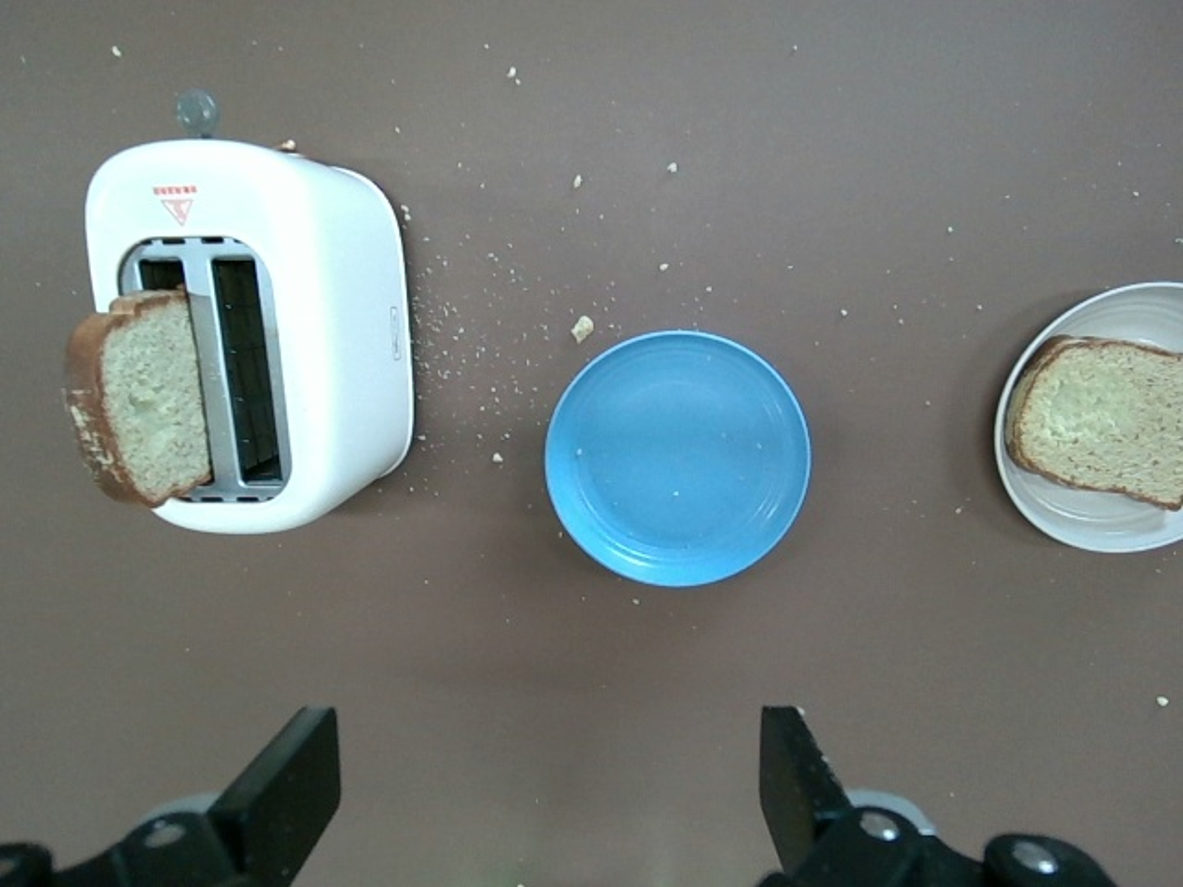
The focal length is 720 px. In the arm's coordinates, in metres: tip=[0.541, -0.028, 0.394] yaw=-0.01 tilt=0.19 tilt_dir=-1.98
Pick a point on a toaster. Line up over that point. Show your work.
Toaster: at (352, 333)
Spot straight below the gripper: (622, 397)
Gap right in the picture ≈ -0.158 m
Gap up in the picture ≈ 0.061 m
Picture right, in the arm's axes = (cos(yaw), sin(yaw)) = (cos(-0.01), sin(-0.01)) = (1.000, -0.010)
Picture up, in the arm's axes = (-sin(yaw), cos(yaw)) = (0.010, 1.000)
Move = gap right * picture right + gap up * picture up = -0.158 * (1.000, -0.010) + 0.061 * (0.010, 1.000) = (-0.157, 0.063) m
Target = tip + move = (0.541, -0.028) + (-0.157, 0.063) = (0.384, 0.035) m
Distance to move = sqrt((-0.157)^2 + 0.063^2) = 0.169 m
Lined up before the move (within 0.02 m)? 0.169 >= 0.02, so no
